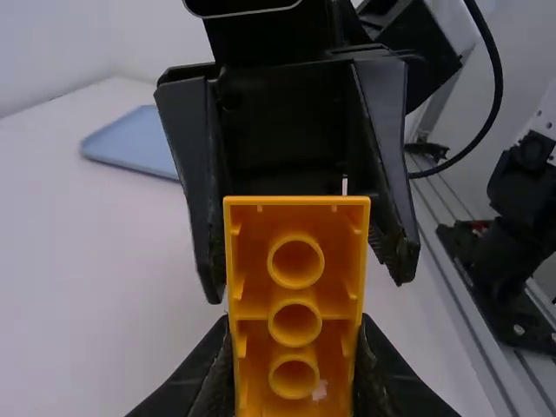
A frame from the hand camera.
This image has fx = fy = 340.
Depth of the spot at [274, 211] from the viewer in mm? approximately 78mm
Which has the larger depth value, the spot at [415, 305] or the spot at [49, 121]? the spot at [49, 121]
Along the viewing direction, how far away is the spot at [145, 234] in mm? approximately 382mm
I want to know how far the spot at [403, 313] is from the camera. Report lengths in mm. approximately 387mm
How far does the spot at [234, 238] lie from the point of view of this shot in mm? approximately 79mm
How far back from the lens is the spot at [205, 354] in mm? approximately 70mm
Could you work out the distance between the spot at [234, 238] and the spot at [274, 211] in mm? approximately 11mm
